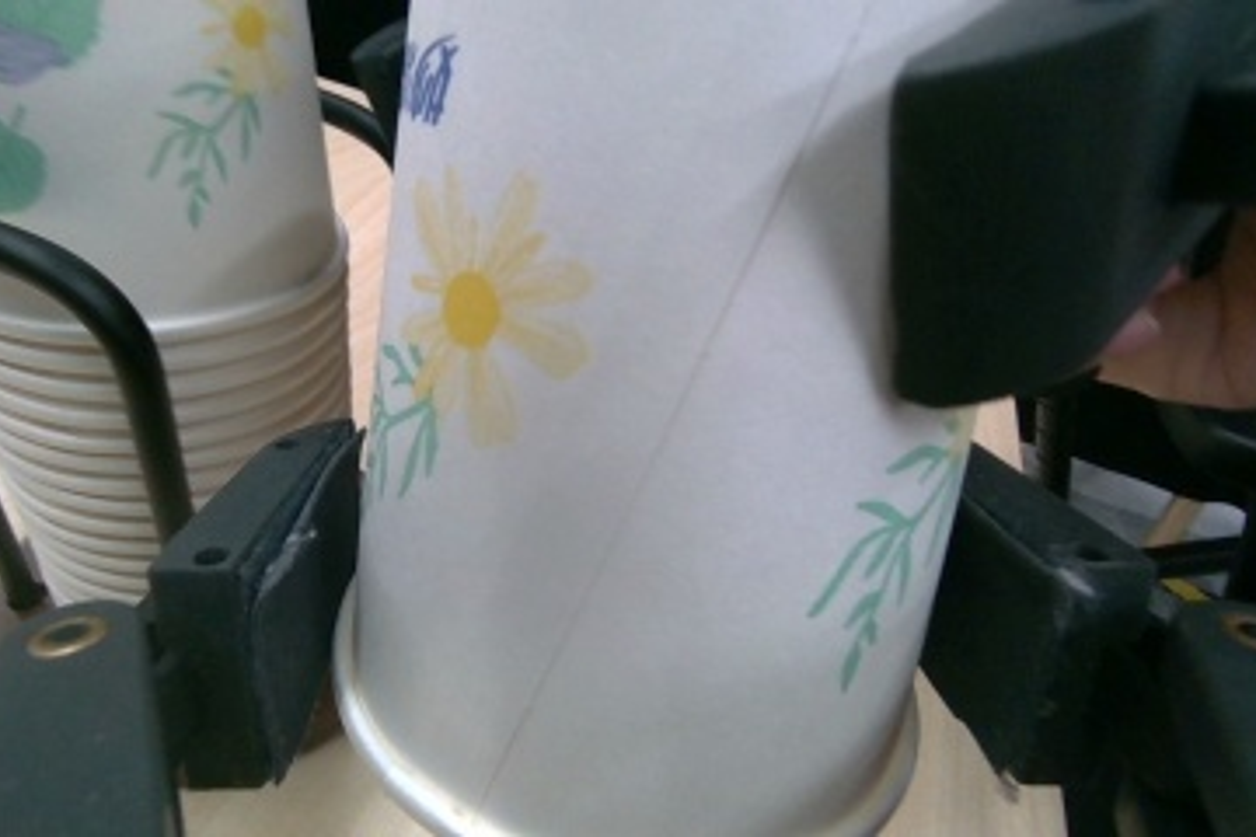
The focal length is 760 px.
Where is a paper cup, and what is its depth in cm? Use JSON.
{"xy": [664, 483], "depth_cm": 5.0}
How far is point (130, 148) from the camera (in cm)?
10.4
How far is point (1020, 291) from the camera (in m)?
0.041
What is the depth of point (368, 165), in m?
0.476
